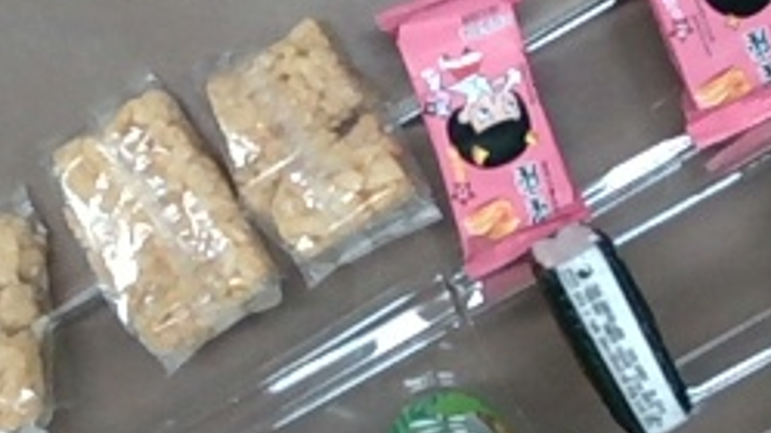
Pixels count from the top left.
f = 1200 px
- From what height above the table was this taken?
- approx. 554mm
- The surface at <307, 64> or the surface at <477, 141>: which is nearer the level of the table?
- the surface at <307, 64>
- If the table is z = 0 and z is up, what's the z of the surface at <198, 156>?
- approx. 29mm
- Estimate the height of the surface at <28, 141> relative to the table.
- approx. 0mm
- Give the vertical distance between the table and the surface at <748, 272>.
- approx. 0mm
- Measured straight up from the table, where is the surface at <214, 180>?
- approx. 36mm
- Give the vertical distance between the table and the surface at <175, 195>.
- approx. 37mm
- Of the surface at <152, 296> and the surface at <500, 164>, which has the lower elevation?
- the surface at <152, 296>
